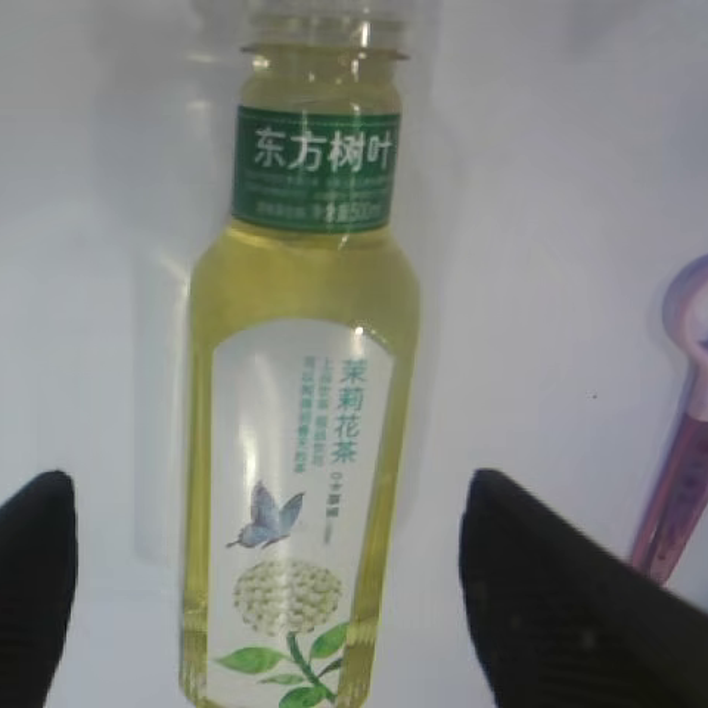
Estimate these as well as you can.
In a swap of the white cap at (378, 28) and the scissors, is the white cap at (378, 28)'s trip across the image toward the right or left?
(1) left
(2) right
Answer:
(2)
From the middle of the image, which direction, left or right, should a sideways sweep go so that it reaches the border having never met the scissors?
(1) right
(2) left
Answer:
(2)
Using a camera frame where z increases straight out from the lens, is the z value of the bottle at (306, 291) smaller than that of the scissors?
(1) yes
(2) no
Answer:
(1)
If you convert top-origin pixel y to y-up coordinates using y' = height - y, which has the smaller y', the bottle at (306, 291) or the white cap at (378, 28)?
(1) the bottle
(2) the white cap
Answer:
(1)
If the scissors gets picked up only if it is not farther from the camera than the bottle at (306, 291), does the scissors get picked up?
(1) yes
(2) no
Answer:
(2)
